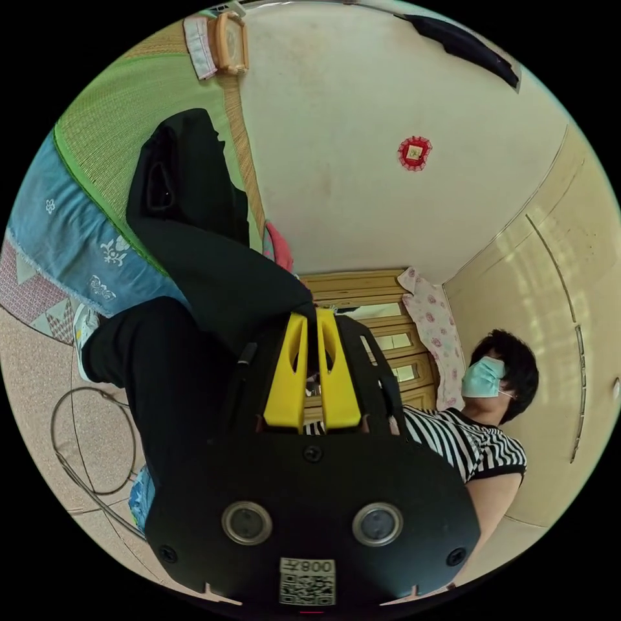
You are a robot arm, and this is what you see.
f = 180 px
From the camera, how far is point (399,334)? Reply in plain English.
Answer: Judging by eye, point (399,334) is 2.1 m from the camera.
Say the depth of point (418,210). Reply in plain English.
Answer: The picture puts point (418,210) at a depth of 1.4 m.
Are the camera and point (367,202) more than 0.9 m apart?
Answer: Yes
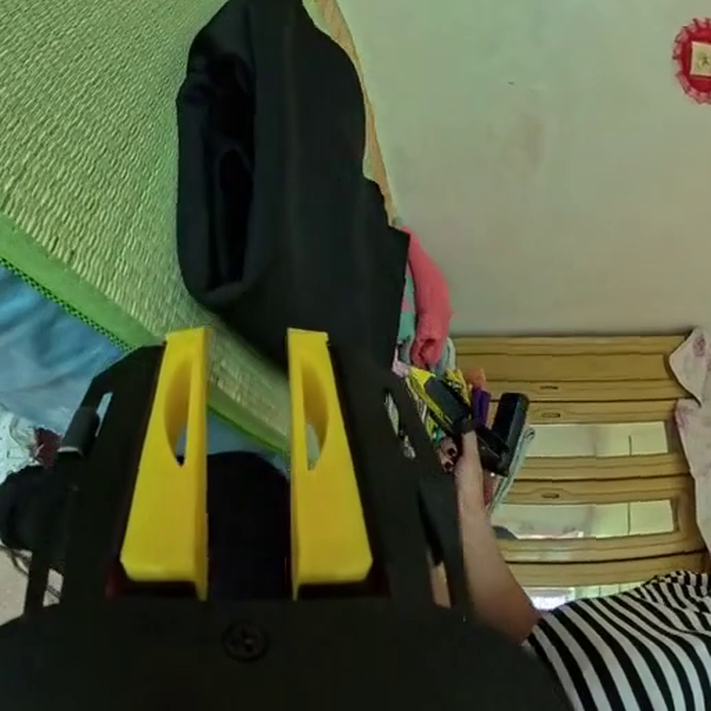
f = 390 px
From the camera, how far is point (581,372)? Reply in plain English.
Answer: Judging by eye, point (581,372) is 2.0 m from the camera.
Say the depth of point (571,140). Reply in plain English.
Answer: The picture puts point (571,140) at a depth of 1.1 m.
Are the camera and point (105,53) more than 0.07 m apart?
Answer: Yes
